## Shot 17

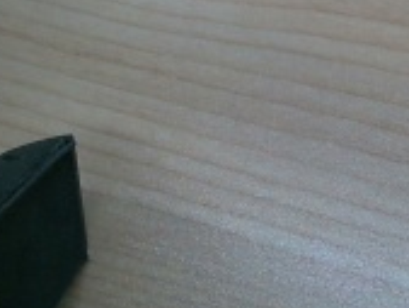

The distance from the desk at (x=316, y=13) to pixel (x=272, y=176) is 0.043 m.
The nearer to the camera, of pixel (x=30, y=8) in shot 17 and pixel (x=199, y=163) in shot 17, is pixel (x=199, y=163) in shot 17.
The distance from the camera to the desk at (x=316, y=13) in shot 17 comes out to 0.124 m.
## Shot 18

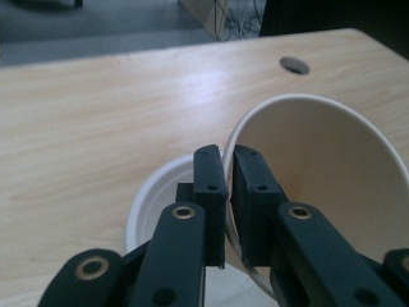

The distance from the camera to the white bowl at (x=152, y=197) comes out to 0.192 m.
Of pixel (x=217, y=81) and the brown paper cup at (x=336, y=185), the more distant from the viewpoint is pixel (x=217, y=81).
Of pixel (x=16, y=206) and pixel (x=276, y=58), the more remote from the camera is pixel (x=276, y=58).
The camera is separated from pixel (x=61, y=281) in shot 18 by 0.054 m.
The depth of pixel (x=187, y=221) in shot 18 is 0.069 m.
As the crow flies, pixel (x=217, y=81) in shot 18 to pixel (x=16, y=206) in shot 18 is 0.272 m.
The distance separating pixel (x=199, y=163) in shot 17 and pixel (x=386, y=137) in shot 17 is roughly 0.040 m.
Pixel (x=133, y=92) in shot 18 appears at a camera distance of 0.329 m.
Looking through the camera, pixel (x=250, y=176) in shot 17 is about 0.111 m away.
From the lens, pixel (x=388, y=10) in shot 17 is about 0.121 m away.
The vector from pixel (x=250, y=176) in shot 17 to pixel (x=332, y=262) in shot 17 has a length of 0.024 m.
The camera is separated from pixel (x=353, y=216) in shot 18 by 0.166 m.
